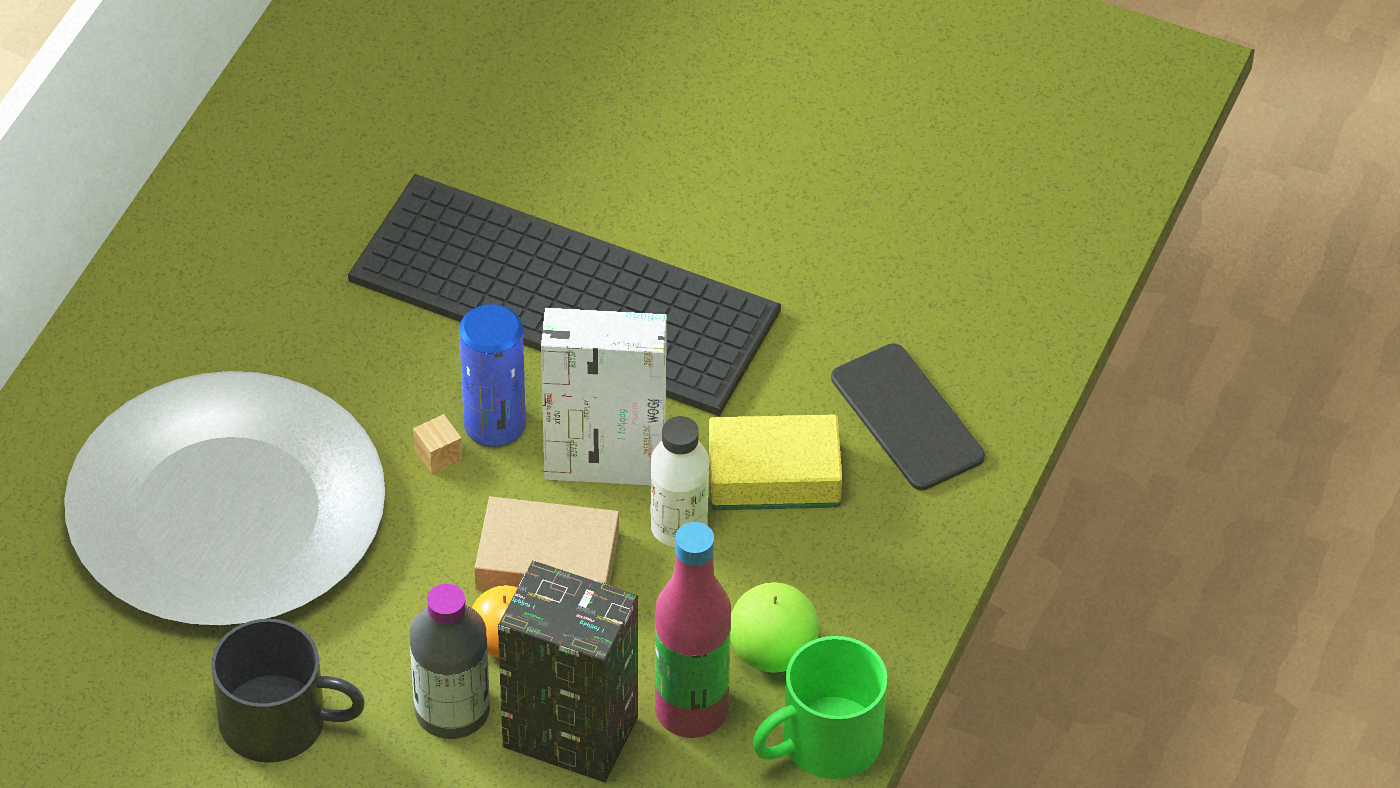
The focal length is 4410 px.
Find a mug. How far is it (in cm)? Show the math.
Pixel: (830, 709)
Edges: (808, 771), (852, 639)
Apparent span = √((852 - 808)² + (771 - 639)²) = 139 px
Actual span ≈ 11.2 cm
Distance from the camera = focal length · actual span / apparent span = 4410 · 11.2 / 139 = 355.3 cm
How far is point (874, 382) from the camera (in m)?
3.803
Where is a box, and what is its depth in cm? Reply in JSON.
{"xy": [569, 670], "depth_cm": 344.7}
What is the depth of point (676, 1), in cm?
409.6
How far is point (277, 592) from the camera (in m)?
3.649
